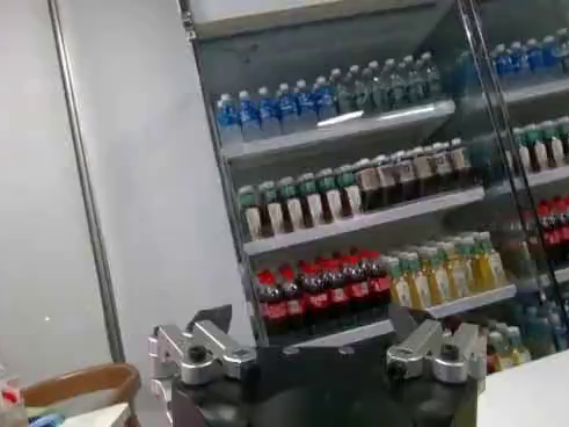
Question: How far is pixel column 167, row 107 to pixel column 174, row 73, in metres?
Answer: 0.178

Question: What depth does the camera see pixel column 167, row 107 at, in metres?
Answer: 1.879

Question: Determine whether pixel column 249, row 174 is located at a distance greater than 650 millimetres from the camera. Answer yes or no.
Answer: yes

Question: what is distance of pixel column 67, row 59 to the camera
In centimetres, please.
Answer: 186.5

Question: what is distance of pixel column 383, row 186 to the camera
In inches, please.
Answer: 53.9

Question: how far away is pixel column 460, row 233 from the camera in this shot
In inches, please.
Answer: 59.2

